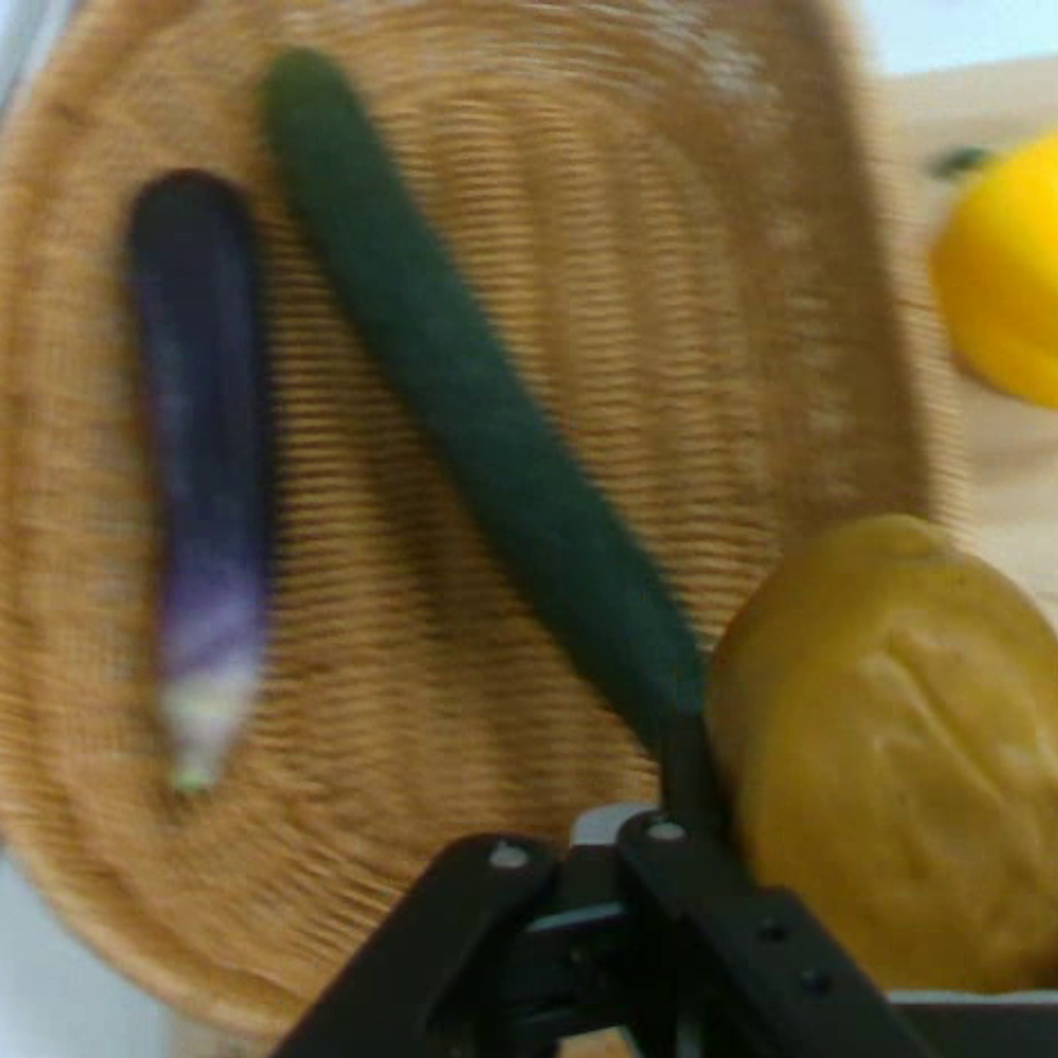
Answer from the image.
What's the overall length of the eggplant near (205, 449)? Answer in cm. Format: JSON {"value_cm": 18.6}
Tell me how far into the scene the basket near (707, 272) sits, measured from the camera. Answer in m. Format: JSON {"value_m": 0.435}
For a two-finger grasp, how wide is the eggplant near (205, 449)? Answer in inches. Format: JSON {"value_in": 1.3}
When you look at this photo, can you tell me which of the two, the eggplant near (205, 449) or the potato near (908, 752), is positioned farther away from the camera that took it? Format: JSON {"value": "eggplant"}
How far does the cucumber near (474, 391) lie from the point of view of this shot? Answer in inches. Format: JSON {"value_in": 14.9}
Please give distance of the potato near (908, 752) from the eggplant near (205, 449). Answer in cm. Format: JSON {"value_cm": 31.5}
